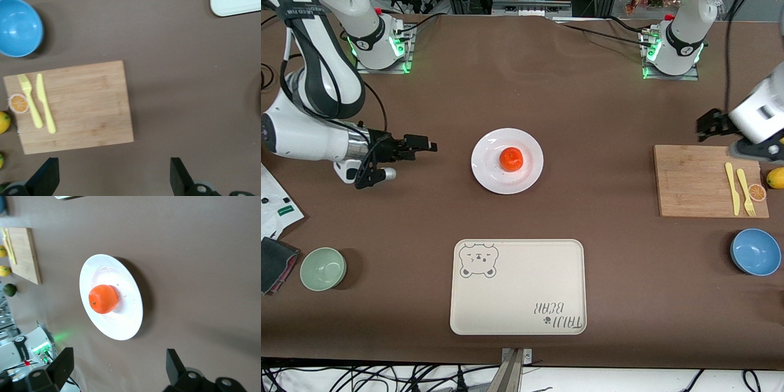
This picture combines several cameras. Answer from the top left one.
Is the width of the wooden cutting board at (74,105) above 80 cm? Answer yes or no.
no
